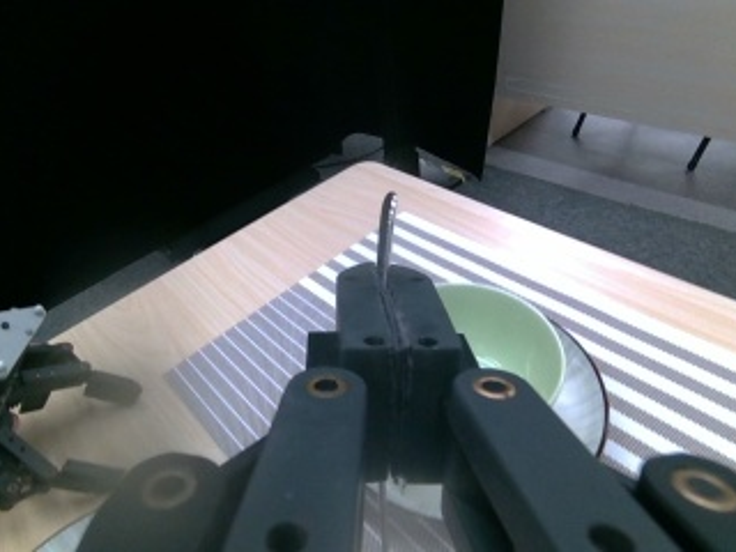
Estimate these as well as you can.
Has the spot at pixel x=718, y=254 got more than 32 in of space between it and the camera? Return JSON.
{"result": true}
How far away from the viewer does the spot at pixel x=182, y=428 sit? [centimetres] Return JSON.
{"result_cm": 37.6}
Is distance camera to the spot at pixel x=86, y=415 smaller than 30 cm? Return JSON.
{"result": false}
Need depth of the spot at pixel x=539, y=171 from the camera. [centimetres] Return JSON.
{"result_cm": 180.2}
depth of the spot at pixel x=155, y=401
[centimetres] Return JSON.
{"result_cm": 39.9}
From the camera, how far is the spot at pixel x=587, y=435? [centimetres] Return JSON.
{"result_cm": 30.7}
